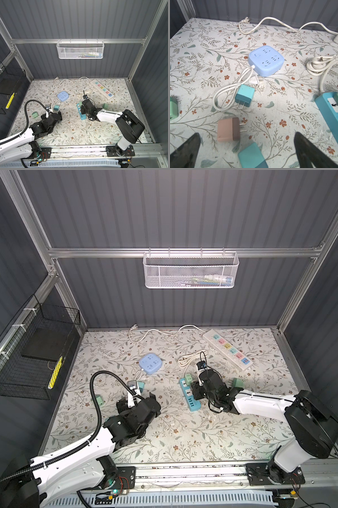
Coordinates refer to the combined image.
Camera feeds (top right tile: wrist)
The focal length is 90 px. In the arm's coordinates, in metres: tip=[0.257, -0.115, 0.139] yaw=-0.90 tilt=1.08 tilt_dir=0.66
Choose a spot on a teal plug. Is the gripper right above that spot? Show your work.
Teal plug: pixel (252, 155)
Going straight down, the gripper lands at: (244, 146)
Gap right in the image ≈ 0.014 m
Gap up in the image ≈ -0.013 m
Image right, in the arm's axes = (cos(yaw), sin(yaw)) = (cos(-0.90), sin(-0.90)) = (0.622, -0.783)
Image up, in the arm's axes = (-sin(yaw), cos(yaw)) = (0.783, 0.622)
Move = gap right × image right + gap up × image up = 0.014 × (0.622, -0.783) + (-0.013) × (0.783, 0.622) = (-0.001, -0.019) m
Target = tip + move = (0.257, -0.115) + (-0.001, -0.019) = (0.256, -0.134) m
Distance to move = √((-0.001)² + (-0.019)²) = 0.019 m
Lined up (within 0.02 m)? 0.019 < 0.02, so yes
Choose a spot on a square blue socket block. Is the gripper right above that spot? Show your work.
Square blue socket block: pixel (266, 60)
Going straight down, the gripper lands at: (244, 146)
Gap right in the image ≈ 0.067 m
Gap up in the image ≈ 0.215 m
Image right, in the arm's axes = (cos(yaw), sin(yaw)) = (cos(-0.90), sin(-0.90)) = (0.622, -0.783)
Image up, in the arm's axes = (-sin(yaw), cos(yaw)) = (0.783, 0.622)
Move = gap right × image right + gap up × image up = 0.067 × (0.622, -0.783) + 0.215 × (0.783, 0.622) = (0.210, 0.081) m
Target = tip + move = (0.257, -0.115) + (0.210, 0.081) = (0.467, -0.034) m
Distance to move = √(0.210² + 0.081²) = 0.225 m
Lined up (within 0.02 m)? 0.225 ≥ 0.02, so no
